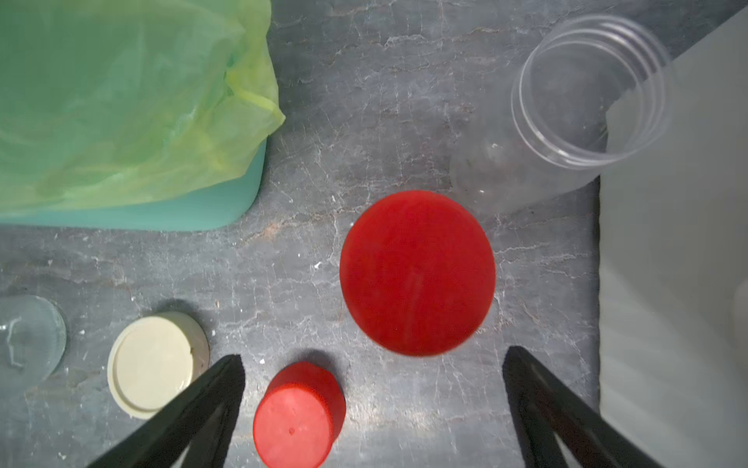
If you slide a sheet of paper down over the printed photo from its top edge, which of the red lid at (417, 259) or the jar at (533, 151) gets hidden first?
the jar
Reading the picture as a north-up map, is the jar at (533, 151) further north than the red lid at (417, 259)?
yes
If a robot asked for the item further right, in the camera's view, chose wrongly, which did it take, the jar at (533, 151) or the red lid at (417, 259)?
the red lid
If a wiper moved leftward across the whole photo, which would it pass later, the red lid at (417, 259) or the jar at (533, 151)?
the red lid
